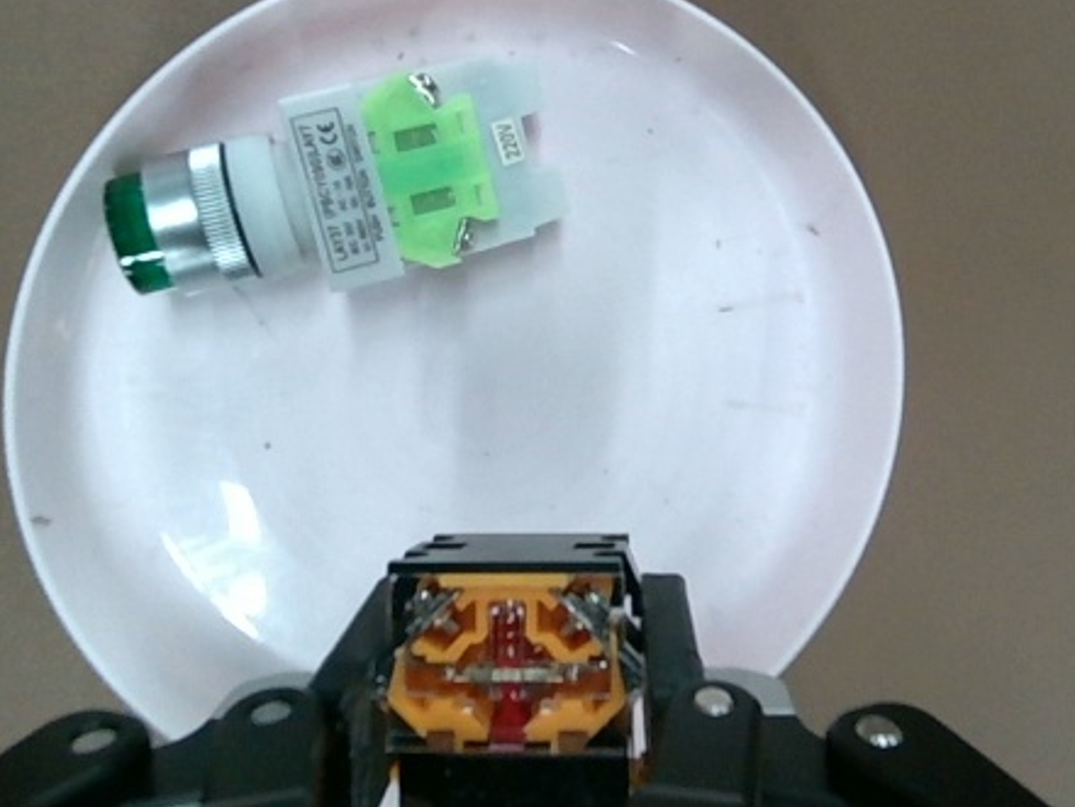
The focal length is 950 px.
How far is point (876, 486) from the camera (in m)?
0.219
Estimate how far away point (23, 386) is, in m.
0.175
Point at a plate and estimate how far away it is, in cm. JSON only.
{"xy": [669, 371], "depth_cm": 21.9}
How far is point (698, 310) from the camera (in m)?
0.218
